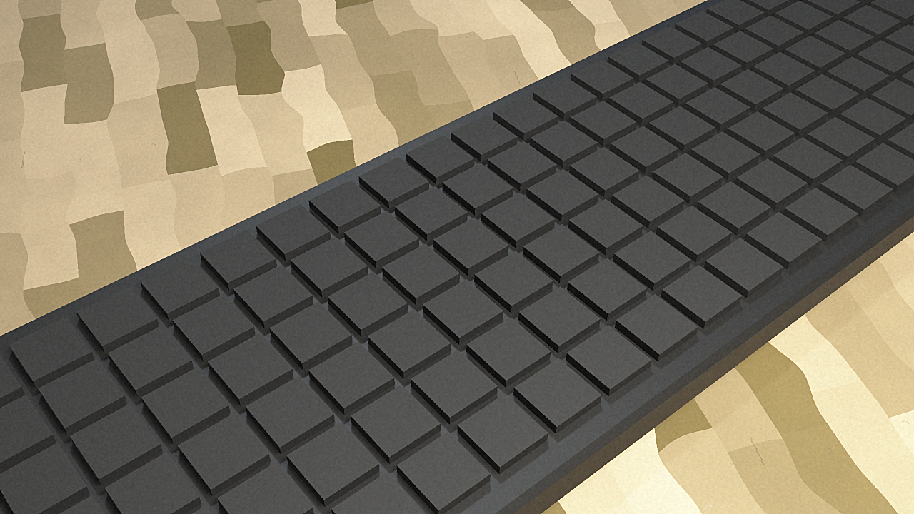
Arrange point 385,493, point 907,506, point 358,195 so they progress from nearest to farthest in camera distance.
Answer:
point 385,493, point 907,506, point 358,195

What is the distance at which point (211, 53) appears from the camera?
1.313 feet

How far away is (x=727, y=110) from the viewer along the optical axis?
35.0 cm

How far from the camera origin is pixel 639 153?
1.087 feet

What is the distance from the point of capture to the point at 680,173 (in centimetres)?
32.4

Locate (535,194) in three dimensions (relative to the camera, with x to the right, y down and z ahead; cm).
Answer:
(2.5, -2.0, 31.5)

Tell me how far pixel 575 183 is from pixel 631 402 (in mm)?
86

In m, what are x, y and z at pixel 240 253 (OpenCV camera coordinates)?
(-0.063, -0.001, 0.293)

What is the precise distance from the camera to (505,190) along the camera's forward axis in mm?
316

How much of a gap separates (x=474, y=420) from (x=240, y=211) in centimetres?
12.4

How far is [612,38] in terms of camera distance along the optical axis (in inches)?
16.33

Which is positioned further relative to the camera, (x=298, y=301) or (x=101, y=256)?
(x=101, y=256)

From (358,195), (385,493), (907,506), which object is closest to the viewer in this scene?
(385,493)

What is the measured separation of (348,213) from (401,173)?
2.5cm

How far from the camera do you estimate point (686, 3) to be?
436mm

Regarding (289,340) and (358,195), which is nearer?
(289,340)

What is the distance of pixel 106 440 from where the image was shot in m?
0.244

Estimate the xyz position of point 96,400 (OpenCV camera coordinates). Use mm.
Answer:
(-91, 36, 253)

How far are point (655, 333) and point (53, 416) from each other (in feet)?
0.520

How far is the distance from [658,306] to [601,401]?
3.7cm

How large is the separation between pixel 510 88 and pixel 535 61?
2.2cm

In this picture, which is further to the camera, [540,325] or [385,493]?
[540,325]

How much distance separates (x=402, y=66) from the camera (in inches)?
15.60
